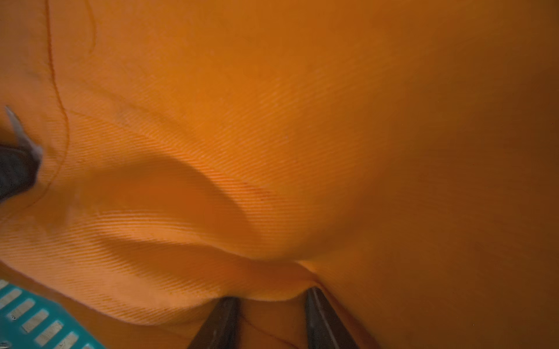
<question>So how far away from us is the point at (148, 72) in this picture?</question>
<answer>~73 mm</answer>
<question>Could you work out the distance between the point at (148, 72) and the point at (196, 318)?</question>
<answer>~98 mm</answer>
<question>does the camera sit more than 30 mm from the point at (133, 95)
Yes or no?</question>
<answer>yes</answer>
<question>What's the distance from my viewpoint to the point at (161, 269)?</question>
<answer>~83 mm</answer>
